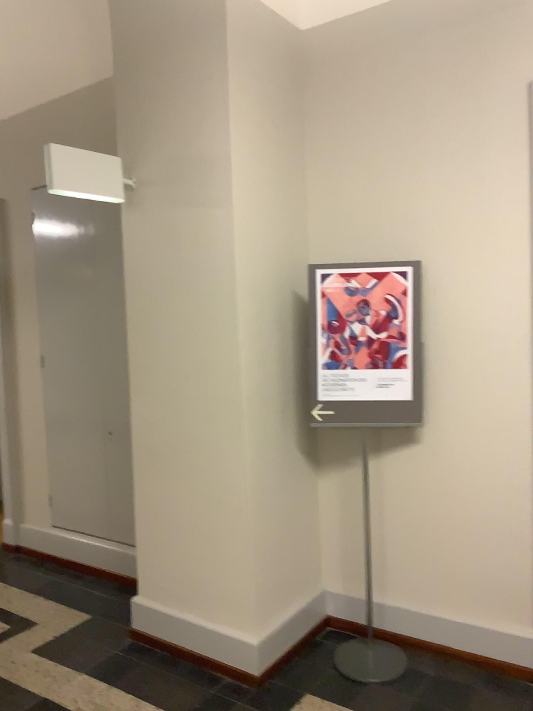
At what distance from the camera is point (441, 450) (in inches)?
107

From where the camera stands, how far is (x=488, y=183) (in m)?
2.52

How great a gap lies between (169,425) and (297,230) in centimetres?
112

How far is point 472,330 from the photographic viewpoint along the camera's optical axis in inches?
102

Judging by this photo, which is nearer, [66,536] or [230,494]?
[230,494]

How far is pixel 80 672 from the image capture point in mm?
2707

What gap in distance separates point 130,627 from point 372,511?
4.46 ft

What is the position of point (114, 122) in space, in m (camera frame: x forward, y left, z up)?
(3.48, 0.89, 1.32)

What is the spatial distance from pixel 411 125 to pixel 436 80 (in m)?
0.21

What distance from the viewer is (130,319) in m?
2.97

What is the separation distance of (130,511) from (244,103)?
96.1 inches

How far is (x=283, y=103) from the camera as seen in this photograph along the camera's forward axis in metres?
2.80

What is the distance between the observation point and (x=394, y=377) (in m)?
2.64

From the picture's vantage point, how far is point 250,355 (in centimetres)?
255

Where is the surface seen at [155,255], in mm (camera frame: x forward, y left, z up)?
(2771, 513, 430)

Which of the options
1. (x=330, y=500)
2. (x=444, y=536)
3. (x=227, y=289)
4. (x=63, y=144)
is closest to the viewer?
(x=227, y=289)

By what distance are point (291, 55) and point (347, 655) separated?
9.34ft

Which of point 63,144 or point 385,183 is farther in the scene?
point 63,144

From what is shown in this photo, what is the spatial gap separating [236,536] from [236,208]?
1.42m

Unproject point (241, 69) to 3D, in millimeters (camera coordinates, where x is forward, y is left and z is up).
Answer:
(2510, 101, 1177)

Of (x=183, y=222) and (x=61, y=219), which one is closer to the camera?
(x=183, y=222)

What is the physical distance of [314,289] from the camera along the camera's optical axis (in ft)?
8.76

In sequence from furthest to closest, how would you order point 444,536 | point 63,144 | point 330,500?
point 63,144 → point 330,500 → point 444,536
